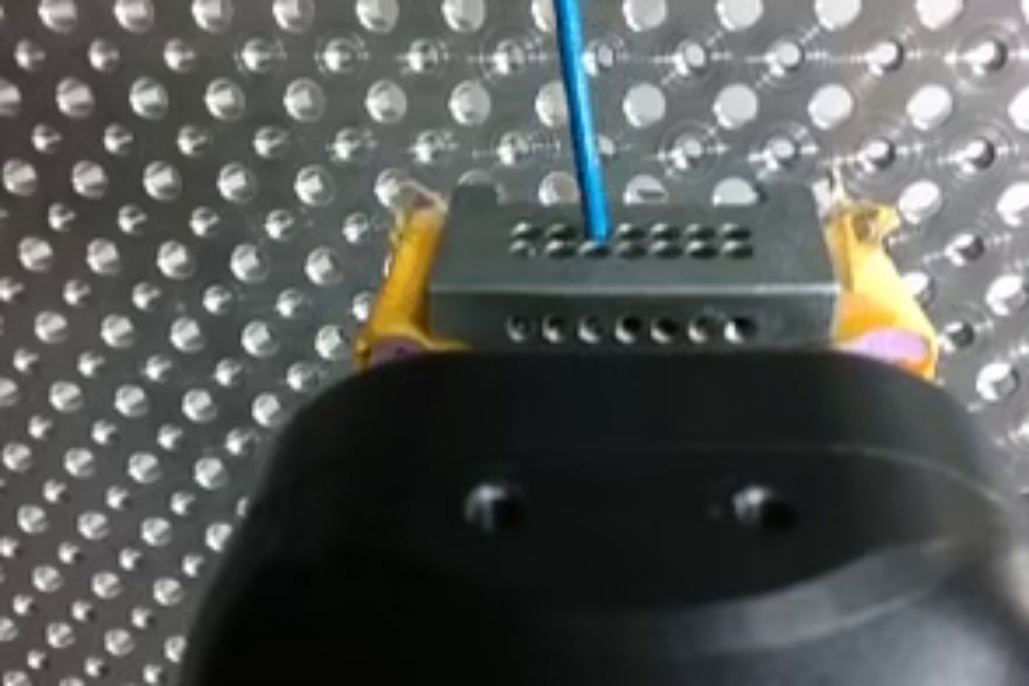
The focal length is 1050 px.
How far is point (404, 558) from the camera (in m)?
0.07
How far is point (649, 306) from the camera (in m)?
0.11
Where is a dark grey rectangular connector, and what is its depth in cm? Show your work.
Location: (708, 274)
Edges: (435, 269), (834, 269)
Span in pixels = 834 − 435 = 399 px
True span ≈ 4.3 cm
Depth = focal length × true span ÷ span in pixels = 1050 × 4.3 ÷ 399 = 11.3 cm
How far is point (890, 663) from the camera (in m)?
0.07
